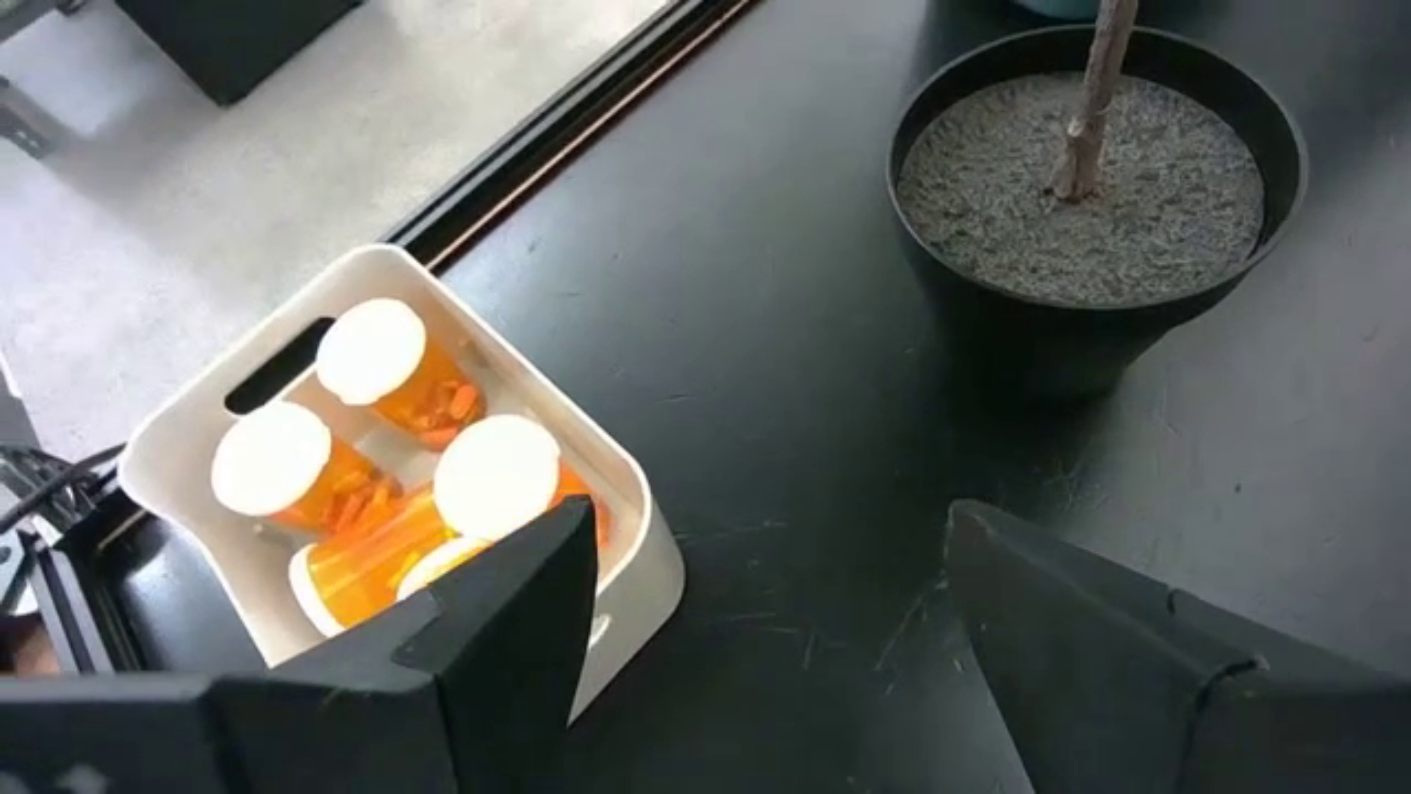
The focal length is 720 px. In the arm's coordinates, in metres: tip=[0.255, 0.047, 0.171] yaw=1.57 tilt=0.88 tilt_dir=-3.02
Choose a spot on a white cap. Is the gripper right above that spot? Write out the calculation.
White cap: at (375, 340)
Where the gripper would land: (810, 695)
Gap right in the image ≈ -0.169 m
Gap up in the image ≈ 0.133 m
Image right, in the arm's axes = (cos(yaw), sin(yaw)) = (cos(1.57), sin(1.57)) = (0.001, 1.000)
Image up, in the arm's axes = (-sin(yaw), cos(yaw)) = (-1.000, 0.001)
Move = gap right · image right + gap up · image up = -0.169 · (0.001, 1.000) + 0.133 · (-1.000, 0.001) = (-0.133, -0.169) m
Goal = tip + move = (0.255, 0.047) + (-0.133, -0.169) = (0.122, -0.122) m
Length of the move = √((-0.133)² + (-0.169)²) = 0.215 m
Lined up (within 0.02 m)? 0.215 ≥ 0.02, so no
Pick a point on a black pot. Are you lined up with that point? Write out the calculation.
Black pot: at (1037, 349)
Where the gripper would land: (810, 695)
Gap right in the image ≈ 0.084 m
Gap up in the image ≈ 0.098 m
Image right, in the arm's axes = (cos(yaw), sin(yaw)) = (cos(1.57), sin(1.57)) = (0.001, 1.000)
Image up, in the arm's axes = (-sin(yaw), cos(yaw)) = (-1.000, 0.001)
Move = gap right · image right + gap up · image up = 0.084 · (0.001, 1.000) + 0.098 · (-1.000, 0.001) = (-0.098, 0.084) m
Goal = tip + move = (0.255, 0.047) + (-0.098, 0.084) = (0.157, 0.131) m
Length of the move = √((-0.098)² + 0.084²) = 0.129 m
Lined up (within 0.02 m)? 0.129 ≥ 0.02, so no
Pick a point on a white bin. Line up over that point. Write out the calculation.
White bin: at (168, 453)
Where the gripper would land: (810, 695)
Gap right in the image ≈ -0.260 m
Gap up in the image ≈ 0.092 m
Image right, in the arm's axes = (cos(yaw), sin(yaw)) = (cos(1.57), sin(1.57)) = (0.001, 1.000)
Image up, in the arm's axes = (-sin(yaw), cos(yaw)) = (-1.000, 0.001)
Move = gap right · image right + gap up · image up = -0.260 · (0.001, 1.000) + 0.092 · (-1.000, 0.001) = (-0.092, -0.260) m
Goal = tip + move = (0.255, 0.047) + (-0.092, -0.260) = (0.163, -0.213) m
Length of the move = √((-0.092)² + (-0.260)²) = 0.276 m
Lined up before the move (within 0.02 m)? 0.276 ≥ 0.02, so no
